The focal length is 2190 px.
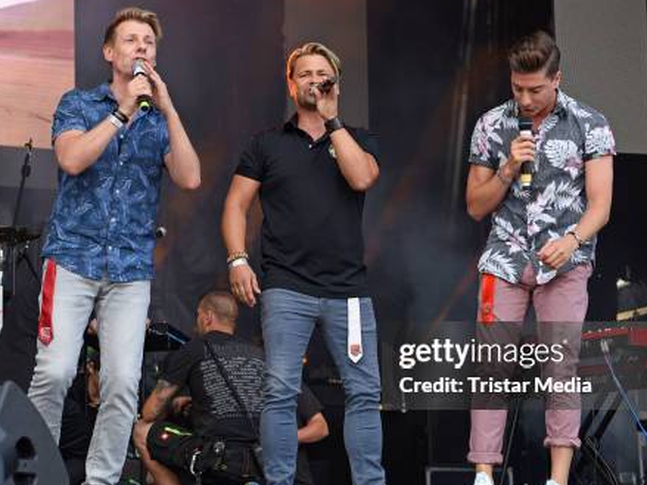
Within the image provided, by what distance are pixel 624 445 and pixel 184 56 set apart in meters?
4.11

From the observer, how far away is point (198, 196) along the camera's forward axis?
1411cm

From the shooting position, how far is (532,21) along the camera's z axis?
13.0 metres

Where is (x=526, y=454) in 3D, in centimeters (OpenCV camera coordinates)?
(107, 112, 1156)

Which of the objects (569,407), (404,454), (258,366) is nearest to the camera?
(569,407)

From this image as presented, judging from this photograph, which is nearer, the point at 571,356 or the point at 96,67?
the point at 571,356

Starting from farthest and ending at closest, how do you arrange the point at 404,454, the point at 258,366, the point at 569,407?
the point at 404,454 → the point at 258,366 → the point at 569,407

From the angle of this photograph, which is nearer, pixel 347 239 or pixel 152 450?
pixel 347 239

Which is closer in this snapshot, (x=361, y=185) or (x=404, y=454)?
(x=361, y=185)

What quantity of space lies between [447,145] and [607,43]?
6.84ft

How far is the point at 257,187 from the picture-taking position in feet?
24.4

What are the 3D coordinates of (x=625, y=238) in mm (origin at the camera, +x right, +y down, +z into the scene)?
(1830, -27, 13292)

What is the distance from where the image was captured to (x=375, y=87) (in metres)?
14.5

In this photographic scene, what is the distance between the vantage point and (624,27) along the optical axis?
1256cm

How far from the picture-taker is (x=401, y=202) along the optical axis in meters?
14.3

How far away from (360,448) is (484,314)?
60 cm

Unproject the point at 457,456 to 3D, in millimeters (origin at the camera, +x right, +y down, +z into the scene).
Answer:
(739, 1178, 12078)

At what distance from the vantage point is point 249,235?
14.1 m

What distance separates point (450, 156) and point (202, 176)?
5.32 ft

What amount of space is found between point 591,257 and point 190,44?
297 inches

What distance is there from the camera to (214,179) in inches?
556

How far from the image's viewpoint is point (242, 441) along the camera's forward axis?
904 cm

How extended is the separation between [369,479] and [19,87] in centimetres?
688
